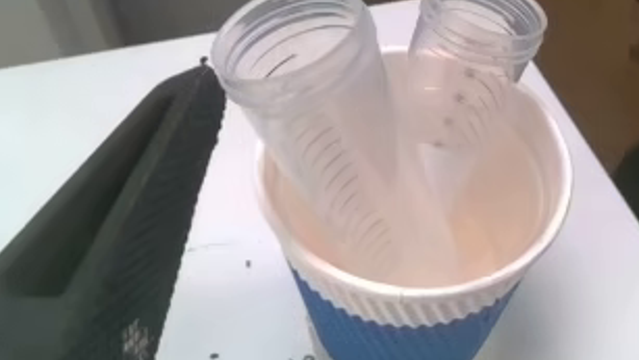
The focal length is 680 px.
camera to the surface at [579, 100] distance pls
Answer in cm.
About 123 cm.
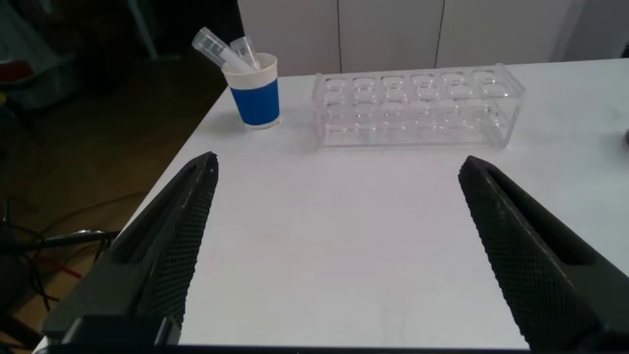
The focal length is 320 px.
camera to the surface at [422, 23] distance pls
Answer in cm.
About 124 cm.
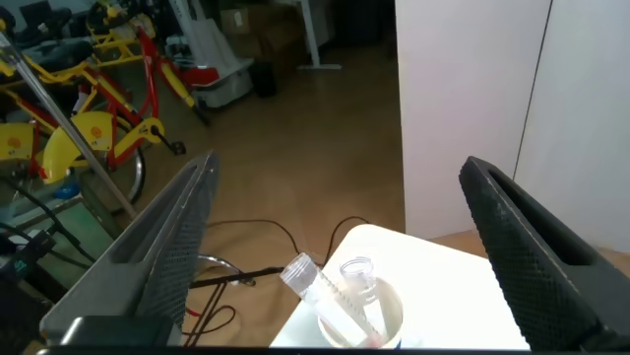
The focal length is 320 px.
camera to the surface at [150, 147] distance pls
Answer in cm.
About 282 cm.
